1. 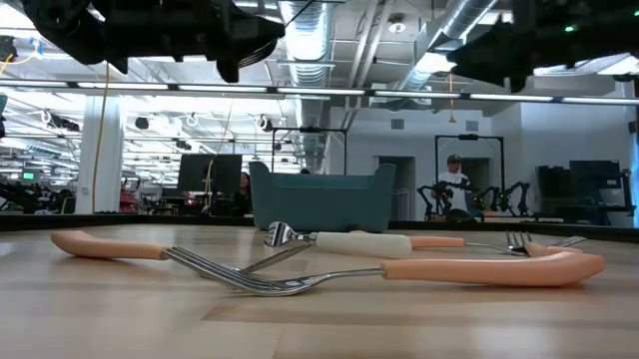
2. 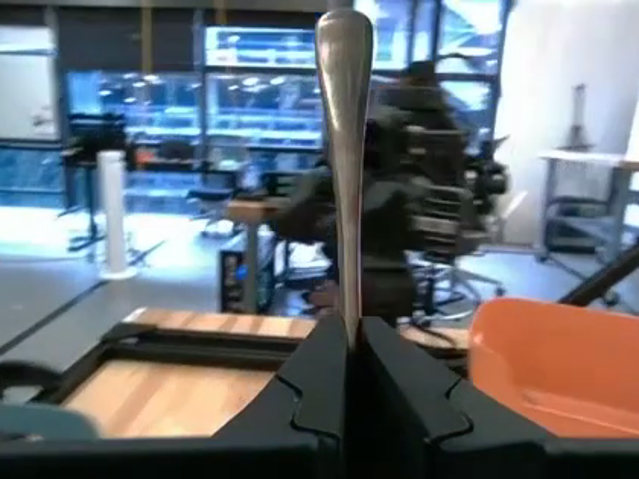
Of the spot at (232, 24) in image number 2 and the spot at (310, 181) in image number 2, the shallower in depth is the spot at (310, 181) in image number 2.
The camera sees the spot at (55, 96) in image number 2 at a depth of 14.5 ft.
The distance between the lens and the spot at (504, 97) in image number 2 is 14.0 ft.
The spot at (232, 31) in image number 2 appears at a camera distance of 14.2 ft.
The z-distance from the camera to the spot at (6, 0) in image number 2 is 13.9 ft.
